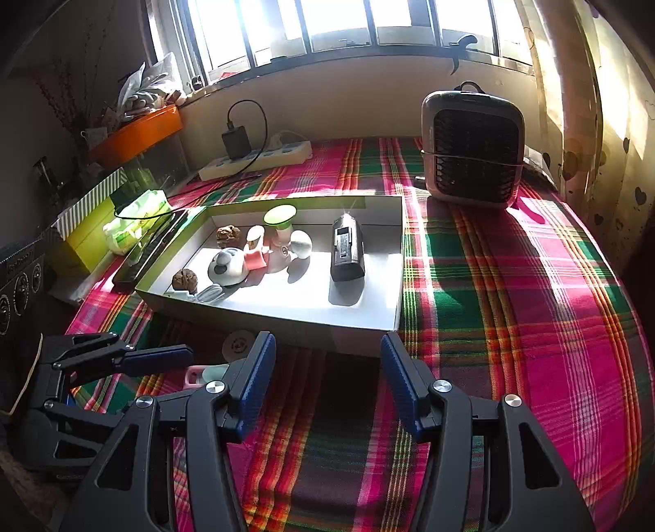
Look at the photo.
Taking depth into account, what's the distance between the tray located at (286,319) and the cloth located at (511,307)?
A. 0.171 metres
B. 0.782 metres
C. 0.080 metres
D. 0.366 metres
A. 0.171 metres
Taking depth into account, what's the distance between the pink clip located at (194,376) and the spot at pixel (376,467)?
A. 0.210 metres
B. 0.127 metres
B. 0.127 metres
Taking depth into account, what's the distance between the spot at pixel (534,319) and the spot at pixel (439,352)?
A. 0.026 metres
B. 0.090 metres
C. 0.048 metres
B. 0.090 metres
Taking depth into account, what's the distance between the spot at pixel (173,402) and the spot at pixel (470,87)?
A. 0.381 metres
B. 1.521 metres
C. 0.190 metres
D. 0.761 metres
A. 0.381 metres
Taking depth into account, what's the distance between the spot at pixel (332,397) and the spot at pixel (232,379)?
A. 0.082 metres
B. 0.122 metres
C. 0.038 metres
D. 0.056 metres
A. 0.082 metres
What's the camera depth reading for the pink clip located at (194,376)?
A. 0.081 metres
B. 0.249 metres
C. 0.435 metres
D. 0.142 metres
D. 0.142 metres
